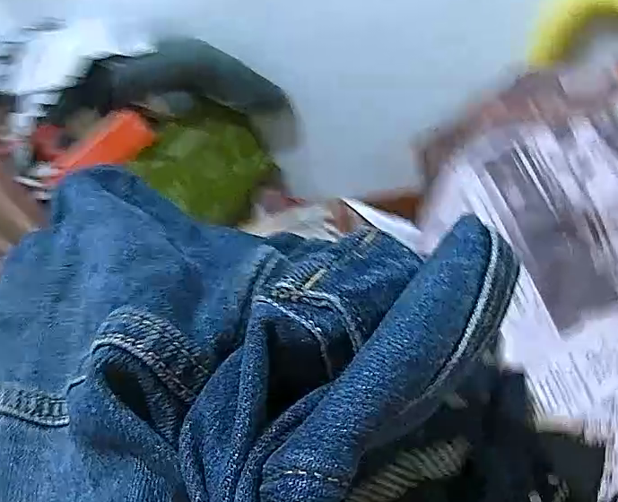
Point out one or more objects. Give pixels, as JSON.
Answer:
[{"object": "jeans", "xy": [51, 419]}, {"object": "dark patterned garment", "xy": [517, 490]}]

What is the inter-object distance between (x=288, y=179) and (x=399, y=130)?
42.5 centimetres

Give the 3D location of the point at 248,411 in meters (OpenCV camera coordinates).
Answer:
(-0.011, 0.030, 0.102)

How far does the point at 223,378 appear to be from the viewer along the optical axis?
0.362ft

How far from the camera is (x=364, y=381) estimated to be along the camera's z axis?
0.343 ft

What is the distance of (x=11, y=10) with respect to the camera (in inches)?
66.00

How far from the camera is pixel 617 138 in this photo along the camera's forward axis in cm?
38.1

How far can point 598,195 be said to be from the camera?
368 millimetres

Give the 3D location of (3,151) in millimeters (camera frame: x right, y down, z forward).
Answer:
(-907, -345, 1491)

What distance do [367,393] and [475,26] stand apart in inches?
49.08

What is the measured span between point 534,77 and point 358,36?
3.036 feet

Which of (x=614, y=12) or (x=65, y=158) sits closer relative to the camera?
(x=614, y=12)

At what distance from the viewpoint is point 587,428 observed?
0.900 feet

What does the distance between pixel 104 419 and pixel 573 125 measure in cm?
41.7

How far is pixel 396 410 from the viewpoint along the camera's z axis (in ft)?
0.342

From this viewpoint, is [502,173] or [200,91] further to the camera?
[200,91]

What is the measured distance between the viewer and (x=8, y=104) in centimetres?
143.3

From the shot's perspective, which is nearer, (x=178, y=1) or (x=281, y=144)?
(x=178, y=1)
